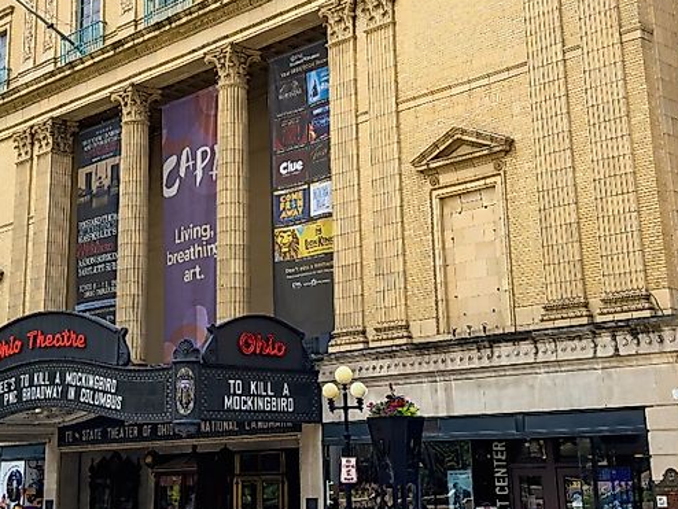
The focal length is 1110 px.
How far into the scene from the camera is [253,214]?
119 ft

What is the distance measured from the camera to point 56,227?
39636 millimetres

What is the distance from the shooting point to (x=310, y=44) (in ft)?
107

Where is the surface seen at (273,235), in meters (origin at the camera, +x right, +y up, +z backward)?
(-1.86, 0.55, -31.64)

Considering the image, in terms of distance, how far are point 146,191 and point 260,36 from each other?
7.24 m

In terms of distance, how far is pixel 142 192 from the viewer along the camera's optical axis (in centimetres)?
3660

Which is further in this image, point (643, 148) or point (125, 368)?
point (125, 368)

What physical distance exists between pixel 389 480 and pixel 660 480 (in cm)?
532

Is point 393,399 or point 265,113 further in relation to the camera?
point 265,113

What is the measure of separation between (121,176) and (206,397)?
12552mm

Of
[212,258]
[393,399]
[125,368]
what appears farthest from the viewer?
[212,258]

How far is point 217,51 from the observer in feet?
111

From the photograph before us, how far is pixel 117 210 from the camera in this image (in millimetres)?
37453

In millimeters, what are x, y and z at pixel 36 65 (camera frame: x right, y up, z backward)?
(-11339, 7090, -41123)

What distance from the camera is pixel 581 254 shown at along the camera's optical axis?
24.2m

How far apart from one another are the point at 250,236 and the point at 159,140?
676 centimetres

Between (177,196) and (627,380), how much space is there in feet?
55.2

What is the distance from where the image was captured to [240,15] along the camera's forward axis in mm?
33221

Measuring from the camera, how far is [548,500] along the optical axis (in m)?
24.5

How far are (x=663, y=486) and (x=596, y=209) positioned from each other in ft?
19.2

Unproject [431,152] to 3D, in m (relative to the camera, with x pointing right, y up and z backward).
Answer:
(2.28, 2.50, -27.35)

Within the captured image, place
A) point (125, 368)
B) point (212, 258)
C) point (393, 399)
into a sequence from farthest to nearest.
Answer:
point (212, 258) > point (125, 368) > point (393, 399)

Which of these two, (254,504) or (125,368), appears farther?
(254,504)
